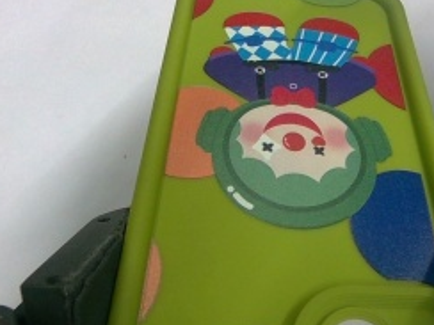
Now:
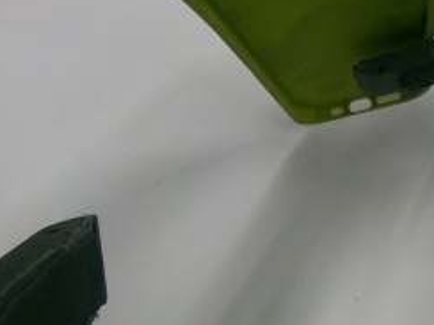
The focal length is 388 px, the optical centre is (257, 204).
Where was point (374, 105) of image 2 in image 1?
moved
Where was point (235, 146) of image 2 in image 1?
hidden
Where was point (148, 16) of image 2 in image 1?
out of view
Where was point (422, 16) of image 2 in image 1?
moved
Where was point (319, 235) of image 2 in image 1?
hidden
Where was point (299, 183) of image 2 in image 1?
hidden
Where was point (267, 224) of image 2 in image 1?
hidden
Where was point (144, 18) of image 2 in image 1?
out of view
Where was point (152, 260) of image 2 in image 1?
hidden
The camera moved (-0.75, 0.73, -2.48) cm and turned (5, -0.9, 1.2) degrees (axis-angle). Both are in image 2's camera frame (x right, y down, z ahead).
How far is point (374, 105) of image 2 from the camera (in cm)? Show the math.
Same point in image 1: it moved, so can't triangulate
Depth ~ 21.6 cm
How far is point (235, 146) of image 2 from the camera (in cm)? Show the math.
Same point in image 1: hidden, so can't triangulate
Depth ~ 24.2 cm
